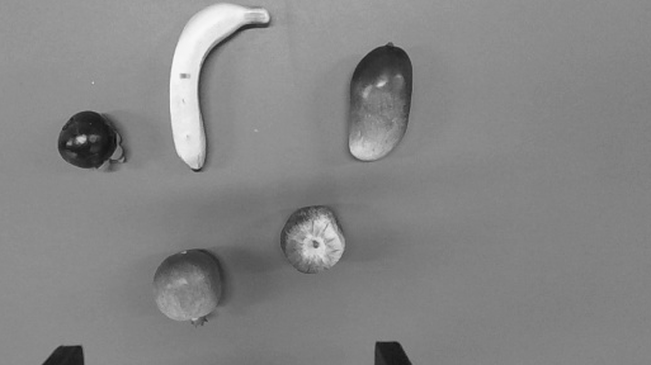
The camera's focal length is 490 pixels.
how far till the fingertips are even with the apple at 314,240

353 millimetres ahead.

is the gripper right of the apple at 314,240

Nope

